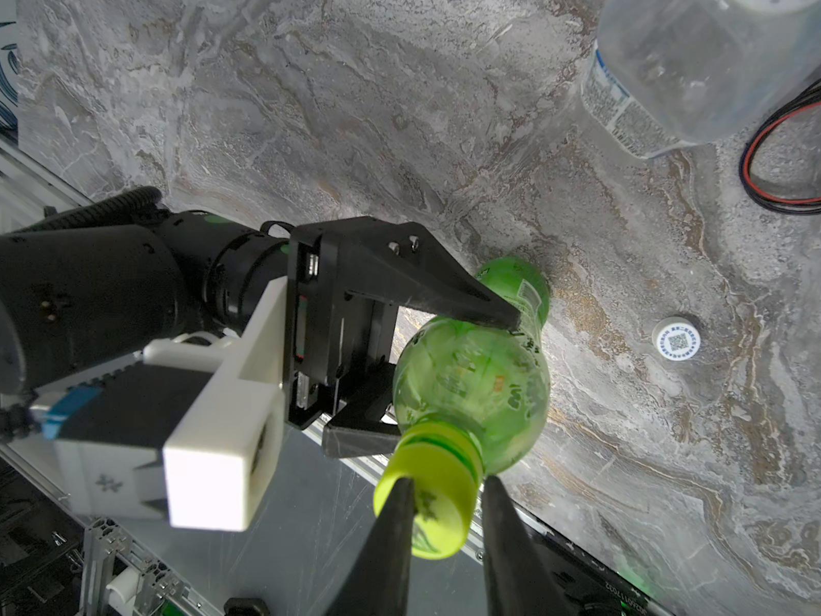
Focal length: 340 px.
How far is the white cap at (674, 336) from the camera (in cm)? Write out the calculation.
Real size: about 3.3 cm
Endpoints: (663, 320), (690, 357)
Size in the image = sqrt((690 - 663)^2 + (357 - 320)^2) = 46 px
Distance = focal length * real size / size in the image = 340 * 3.3 / 46 = 24.4 cm
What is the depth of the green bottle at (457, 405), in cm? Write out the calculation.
Real size: about 6.4 cm
Endpoints: (393, 394), (545, 420)
Size in the image = sqrt((545 - 393)^2 + (420 - 394)^2) = 154 px
Distance = focal length * real size / size in the image = 340 * 6.4 / 154 = 14.1 cm
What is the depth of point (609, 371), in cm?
29.5
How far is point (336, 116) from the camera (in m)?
0.31
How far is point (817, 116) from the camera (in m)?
0.22
